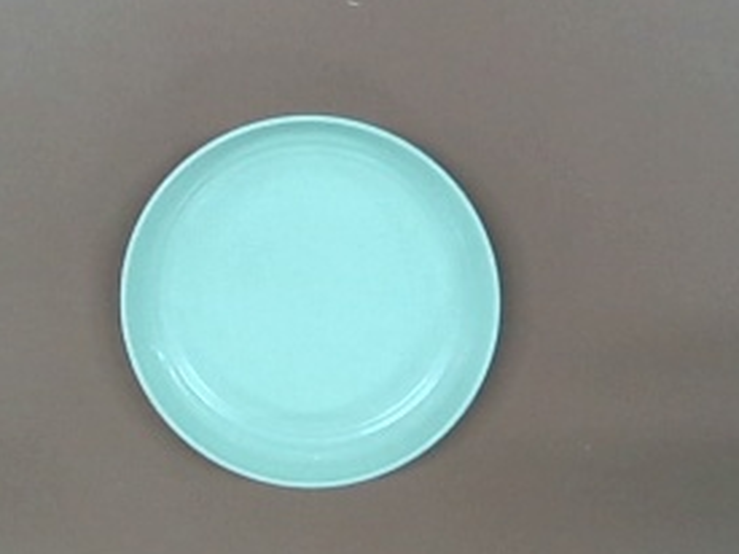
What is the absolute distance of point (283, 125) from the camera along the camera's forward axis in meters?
0.533

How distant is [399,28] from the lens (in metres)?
0.543

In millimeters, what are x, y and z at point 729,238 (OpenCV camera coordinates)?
(194, -21, 564)

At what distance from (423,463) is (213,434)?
0.118 m

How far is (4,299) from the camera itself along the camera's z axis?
569 millimetres

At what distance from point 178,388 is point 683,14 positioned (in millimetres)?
334

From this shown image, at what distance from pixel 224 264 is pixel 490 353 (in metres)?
0.150

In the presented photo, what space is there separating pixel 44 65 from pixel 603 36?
0.296m

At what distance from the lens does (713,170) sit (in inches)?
21.95

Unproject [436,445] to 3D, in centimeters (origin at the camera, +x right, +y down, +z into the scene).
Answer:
(3.7, 9.3, 58.5)

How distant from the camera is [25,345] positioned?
22.60 inches

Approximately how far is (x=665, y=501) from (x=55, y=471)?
34.3cm

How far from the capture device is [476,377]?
0.558 metres

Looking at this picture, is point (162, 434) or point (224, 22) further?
point (162, 434)

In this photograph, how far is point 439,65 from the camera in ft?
1.793

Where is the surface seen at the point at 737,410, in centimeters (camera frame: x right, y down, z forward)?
(20.3, 7.3, 58.2)

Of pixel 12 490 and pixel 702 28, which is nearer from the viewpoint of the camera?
pixel 702 28

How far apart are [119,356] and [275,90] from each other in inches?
6.71

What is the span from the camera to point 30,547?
0.597 m

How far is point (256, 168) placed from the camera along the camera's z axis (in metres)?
0.550

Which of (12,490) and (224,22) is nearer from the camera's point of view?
(224,22)
